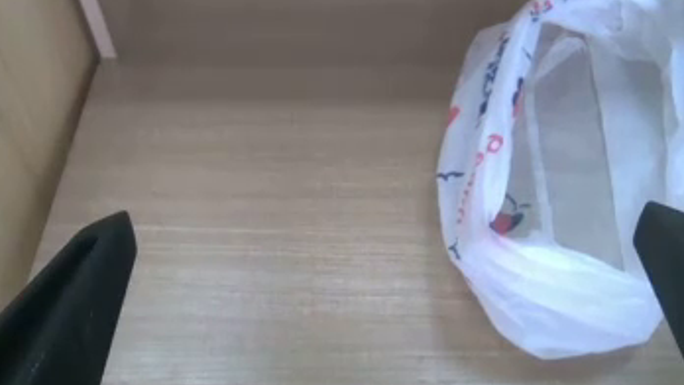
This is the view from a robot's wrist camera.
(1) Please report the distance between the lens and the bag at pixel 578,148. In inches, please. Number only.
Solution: 22.1
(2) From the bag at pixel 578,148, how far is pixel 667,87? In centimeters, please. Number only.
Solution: 8.4
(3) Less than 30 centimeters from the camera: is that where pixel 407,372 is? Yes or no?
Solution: No
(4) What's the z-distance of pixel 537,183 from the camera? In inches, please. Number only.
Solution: 21.2
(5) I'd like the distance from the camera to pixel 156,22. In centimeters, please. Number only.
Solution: 65.7
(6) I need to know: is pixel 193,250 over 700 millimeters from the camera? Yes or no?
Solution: No
